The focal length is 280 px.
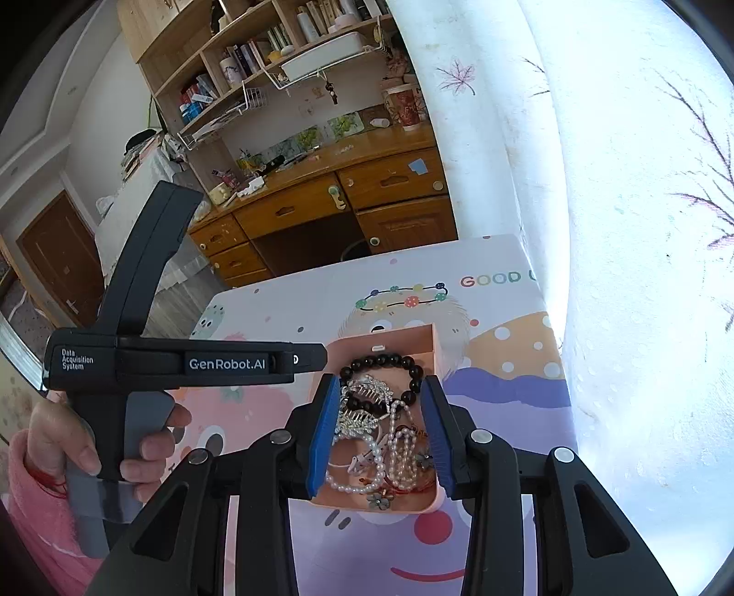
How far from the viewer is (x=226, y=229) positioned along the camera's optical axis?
1072 millimetres

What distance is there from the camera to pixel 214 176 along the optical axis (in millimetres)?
1216

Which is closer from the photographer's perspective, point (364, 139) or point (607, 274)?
point (607, 274)

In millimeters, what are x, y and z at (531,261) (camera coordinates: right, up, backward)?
(194, 67, -314)

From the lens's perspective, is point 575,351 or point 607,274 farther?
point 575,351

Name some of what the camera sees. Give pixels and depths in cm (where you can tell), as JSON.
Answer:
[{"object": "wooden desk", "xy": [321, 202], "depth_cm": 91.8}, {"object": "white leaf-printed curtain", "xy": [620, 184]}, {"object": "brown door", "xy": [55, 262]}]

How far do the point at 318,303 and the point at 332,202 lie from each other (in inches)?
23.03

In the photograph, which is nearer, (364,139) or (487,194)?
(487,194)

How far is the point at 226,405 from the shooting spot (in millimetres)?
381

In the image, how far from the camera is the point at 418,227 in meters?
0.93

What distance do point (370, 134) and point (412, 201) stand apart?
0.42 meters

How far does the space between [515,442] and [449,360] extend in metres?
0.12

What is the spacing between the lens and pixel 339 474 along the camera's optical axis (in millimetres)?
254

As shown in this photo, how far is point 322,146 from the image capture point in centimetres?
114.4

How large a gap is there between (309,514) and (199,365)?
23.3 centimetres

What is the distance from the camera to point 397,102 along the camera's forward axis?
780mm

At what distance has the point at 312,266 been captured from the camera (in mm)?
1478

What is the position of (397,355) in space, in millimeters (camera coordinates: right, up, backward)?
(22, -48, -326)
